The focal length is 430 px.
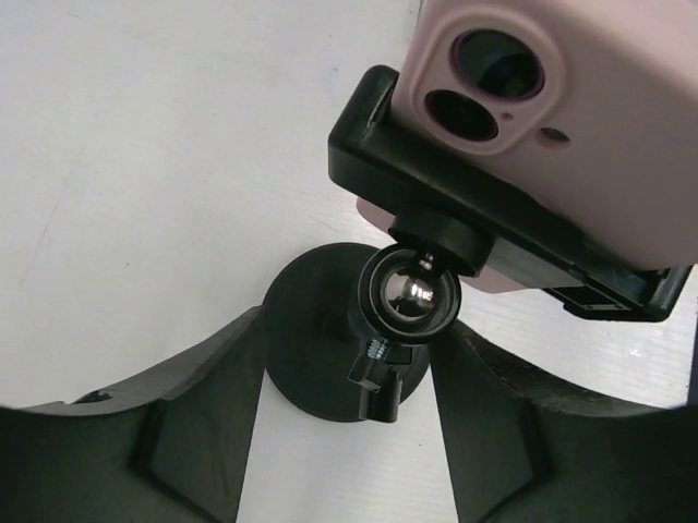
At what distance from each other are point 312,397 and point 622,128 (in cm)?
22.9

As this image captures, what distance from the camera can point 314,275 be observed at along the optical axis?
27.6 centimetres

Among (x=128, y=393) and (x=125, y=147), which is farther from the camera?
(x=125, y=147)

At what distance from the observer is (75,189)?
10.92 inches

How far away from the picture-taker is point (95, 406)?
0.216 ft

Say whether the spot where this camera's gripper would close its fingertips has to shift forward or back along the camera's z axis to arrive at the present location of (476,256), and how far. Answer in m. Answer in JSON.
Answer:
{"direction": "back", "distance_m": 0.038}

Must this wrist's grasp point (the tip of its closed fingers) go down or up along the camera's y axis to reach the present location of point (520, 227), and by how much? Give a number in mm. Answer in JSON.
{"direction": "up", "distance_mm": 27}

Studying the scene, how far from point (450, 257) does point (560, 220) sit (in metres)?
0.028

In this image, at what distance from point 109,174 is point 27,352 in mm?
121

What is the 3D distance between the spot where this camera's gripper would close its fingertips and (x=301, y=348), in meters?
0.125

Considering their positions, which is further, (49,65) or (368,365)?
(49,65)

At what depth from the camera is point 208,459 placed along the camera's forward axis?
8.8 cm

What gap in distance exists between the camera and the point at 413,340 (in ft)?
0.381

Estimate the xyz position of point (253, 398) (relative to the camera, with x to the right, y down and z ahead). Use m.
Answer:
(-0.029, 0.039, 0.127)

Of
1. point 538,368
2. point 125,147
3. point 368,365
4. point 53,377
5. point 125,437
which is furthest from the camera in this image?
point 125,147

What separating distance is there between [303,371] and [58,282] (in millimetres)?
164

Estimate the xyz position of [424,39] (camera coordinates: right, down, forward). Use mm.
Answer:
(13, -42, 78)

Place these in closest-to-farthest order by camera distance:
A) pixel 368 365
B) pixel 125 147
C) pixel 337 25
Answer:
pixel 368 365
pixel 125 147
pixel 337 25

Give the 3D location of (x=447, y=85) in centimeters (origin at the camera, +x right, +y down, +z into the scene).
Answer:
(1.9, -3.6, 8.4)

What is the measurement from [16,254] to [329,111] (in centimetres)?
22.4

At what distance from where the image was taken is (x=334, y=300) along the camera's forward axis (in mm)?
274

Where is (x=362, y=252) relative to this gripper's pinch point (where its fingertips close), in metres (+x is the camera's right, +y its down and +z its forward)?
(0.009, -0.028, 0.135)

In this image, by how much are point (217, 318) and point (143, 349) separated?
0.048 meters

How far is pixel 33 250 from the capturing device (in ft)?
0.880

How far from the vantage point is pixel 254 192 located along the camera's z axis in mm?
289

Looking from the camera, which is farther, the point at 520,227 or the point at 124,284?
the point at 124,284

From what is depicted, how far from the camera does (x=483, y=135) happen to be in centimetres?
9.1
